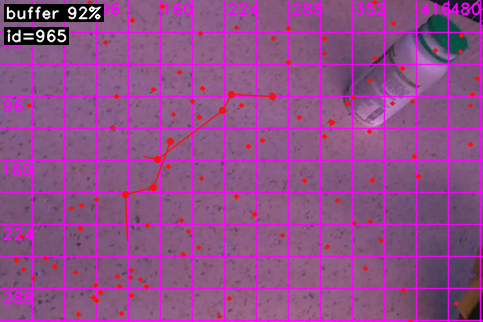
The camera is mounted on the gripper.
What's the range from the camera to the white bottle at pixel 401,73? Around 0.374 meters.
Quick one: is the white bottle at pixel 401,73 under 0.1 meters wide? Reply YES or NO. YES.
